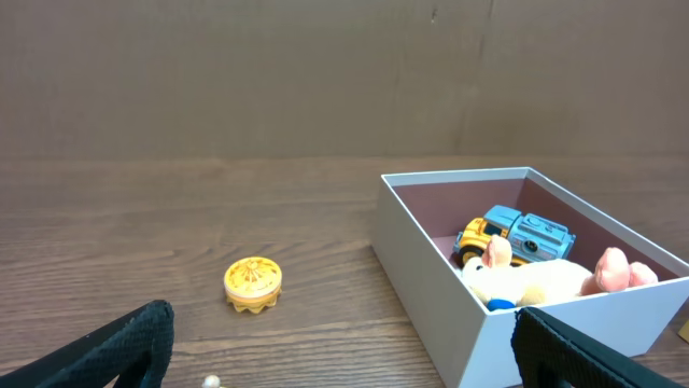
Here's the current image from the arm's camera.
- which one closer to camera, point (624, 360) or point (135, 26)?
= point (624, 360)
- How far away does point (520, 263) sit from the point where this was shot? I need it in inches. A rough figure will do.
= 13
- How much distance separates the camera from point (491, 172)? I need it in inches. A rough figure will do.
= 16
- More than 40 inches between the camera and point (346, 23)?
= No.
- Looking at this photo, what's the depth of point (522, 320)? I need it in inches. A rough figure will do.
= 4
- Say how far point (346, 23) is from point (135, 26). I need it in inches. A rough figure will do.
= 12
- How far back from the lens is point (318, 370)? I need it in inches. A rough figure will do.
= 11
